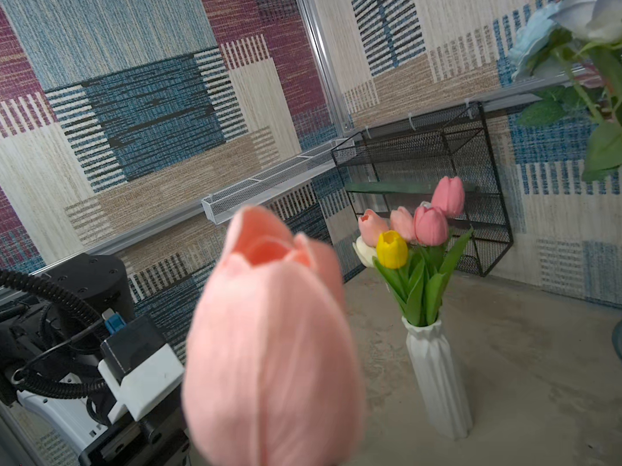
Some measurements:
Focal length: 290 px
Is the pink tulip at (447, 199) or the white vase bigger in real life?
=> the white vase
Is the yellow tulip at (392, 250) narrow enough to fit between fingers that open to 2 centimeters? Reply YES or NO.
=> NO
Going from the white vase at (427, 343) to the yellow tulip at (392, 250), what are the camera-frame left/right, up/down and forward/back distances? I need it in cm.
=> 7.2 centimeters left, 12.4 centimeters up and 6.3 centimeters back
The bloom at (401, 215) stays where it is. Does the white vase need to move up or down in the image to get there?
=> up
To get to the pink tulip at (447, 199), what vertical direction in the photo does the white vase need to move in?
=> up
